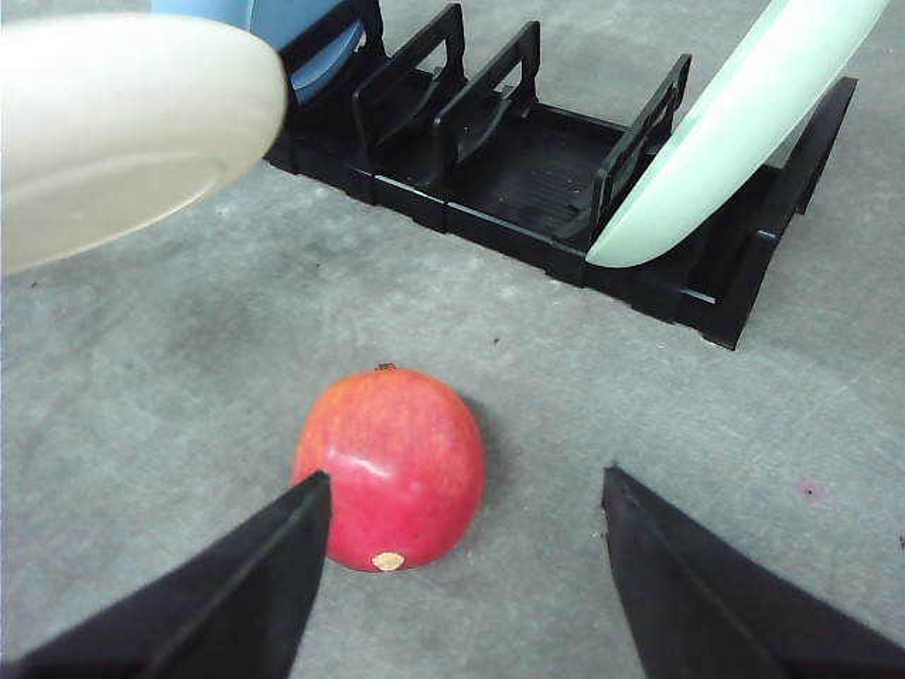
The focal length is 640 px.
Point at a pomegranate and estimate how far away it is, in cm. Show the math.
Location: (393, 437)
Edge pixels: (347, 376), (436, 557)
Apparent size = √((436 − 347)² + (557 − 376)²) = 202 px
Real size ≈ 7.9 cm
Distance = focal length × real size ÷ apparent size = 640 × 7.9 ÷ 202 = 25.0 cm
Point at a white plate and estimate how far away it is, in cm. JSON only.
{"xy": [136, 113], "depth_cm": 22.8}
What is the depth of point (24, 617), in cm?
28.4
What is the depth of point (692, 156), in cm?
21.5
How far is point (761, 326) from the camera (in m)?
0.325
